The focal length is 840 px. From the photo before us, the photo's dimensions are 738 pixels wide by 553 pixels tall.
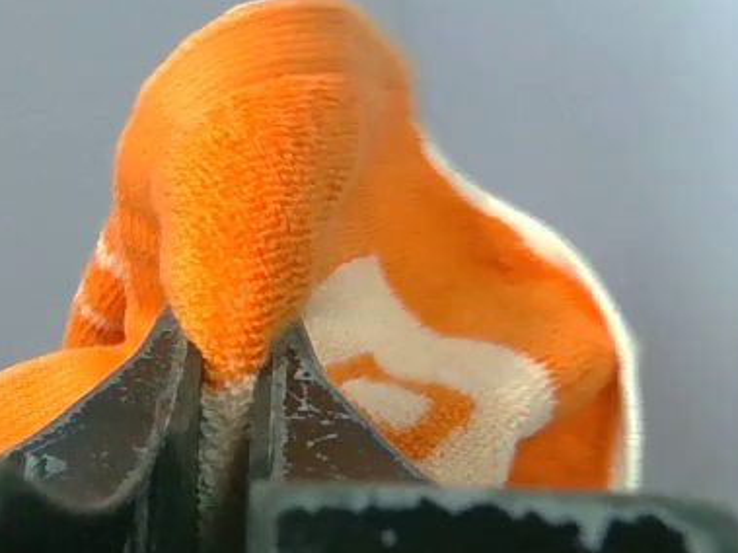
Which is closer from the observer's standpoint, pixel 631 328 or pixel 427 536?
pixel 427 536

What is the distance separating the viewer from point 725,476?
0.889 m

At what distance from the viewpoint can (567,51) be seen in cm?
77.8

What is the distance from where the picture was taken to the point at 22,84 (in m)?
0.719

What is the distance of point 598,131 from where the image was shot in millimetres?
797

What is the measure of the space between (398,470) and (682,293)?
79.9 centimetres

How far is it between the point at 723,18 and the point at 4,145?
0.624 meters

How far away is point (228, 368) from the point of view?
11.8cm

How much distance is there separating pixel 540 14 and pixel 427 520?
0.797m

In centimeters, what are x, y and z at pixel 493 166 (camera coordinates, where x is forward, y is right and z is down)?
(87.1, 12.4, -11.3)

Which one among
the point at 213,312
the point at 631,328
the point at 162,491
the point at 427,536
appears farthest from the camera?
the point at 631,328

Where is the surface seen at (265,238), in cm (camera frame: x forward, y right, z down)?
(12.4, -1.6, -0.6)

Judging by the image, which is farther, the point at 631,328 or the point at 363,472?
the point at 631,328

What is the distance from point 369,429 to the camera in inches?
3.62

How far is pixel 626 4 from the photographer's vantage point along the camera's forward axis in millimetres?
733

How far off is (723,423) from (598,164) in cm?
28.3

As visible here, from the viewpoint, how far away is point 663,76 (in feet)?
2.445

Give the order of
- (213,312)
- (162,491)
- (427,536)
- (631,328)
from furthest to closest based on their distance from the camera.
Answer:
(631,328), (213,312), (162,491), (427,536)

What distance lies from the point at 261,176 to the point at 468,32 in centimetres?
73.9

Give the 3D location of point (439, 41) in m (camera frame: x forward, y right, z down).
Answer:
(0.843, 0.068, -0.236)

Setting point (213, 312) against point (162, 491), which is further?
point (213, 312)

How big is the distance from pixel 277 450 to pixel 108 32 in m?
0.738

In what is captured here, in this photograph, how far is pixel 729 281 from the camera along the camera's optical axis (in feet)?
2.621
